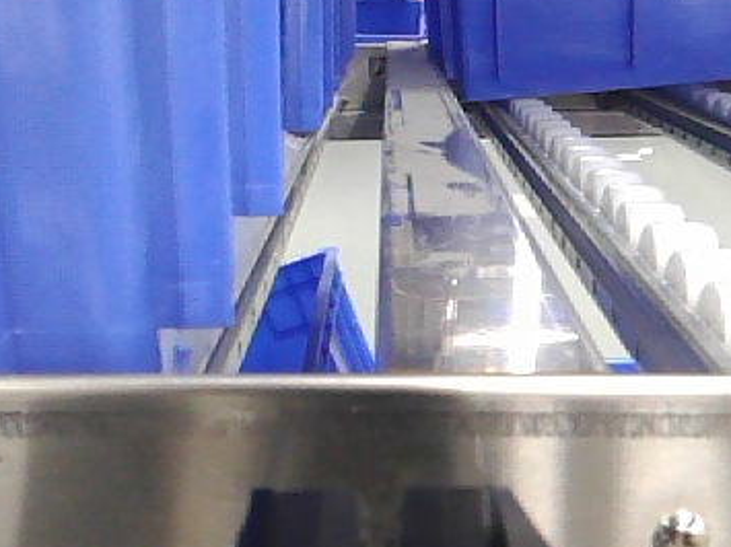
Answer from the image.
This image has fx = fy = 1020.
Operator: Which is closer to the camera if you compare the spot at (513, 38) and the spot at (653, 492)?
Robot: the spot at (653, 492)
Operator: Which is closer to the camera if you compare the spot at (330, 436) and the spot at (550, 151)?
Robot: the spot at (330, 436)
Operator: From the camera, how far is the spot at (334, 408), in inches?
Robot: 6.7 inches
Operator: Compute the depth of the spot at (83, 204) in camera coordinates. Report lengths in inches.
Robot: 7.7 inches
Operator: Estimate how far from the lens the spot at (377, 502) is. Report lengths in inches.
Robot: 6.9 inches
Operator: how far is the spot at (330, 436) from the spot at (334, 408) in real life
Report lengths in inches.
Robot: 0.2 inches
